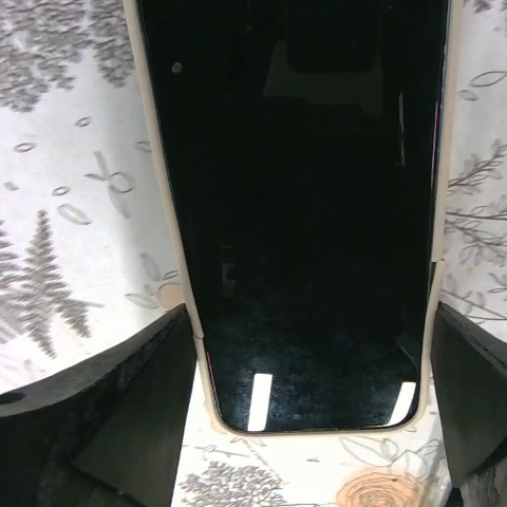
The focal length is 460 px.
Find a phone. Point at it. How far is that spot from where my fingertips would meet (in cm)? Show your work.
Where the fingertips would meet: pixel (313, 315), depth: about 14.9 cm
Phone: pixel (297, 102), depth: about 11.0 cm
Forward = object depth - fingertip depth = 11.0 - 14.9 = -3.9 cm
Right of the fingertips: about -0.4 cm
Down from the fingertips: about -5.6 cm
Distance = sqrt(forward^2 + right^2 + down^2) = sqrt((-3.9)^2 + (-0.4)^2 + (-5.6)^2) = 6.8 cm
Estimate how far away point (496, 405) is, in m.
0.09
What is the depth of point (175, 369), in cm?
11.9
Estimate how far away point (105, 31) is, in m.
0.12
